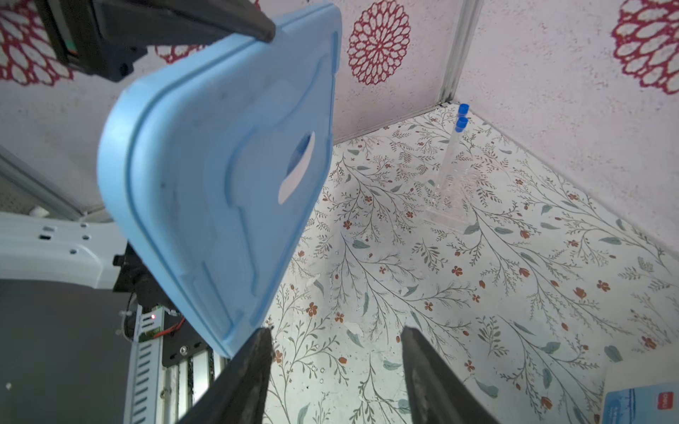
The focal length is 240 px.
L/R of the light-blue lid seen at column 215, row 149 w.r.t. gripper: Left
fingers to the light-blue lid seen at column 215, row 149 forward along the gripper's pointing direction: 6.0 cm
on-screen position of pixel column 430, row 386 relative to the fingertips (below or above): Below
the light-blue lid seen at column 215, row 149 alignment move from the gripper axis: 6.1 cm left / 5.7 cm up
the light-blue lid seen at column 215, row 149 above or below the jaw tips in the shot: Above
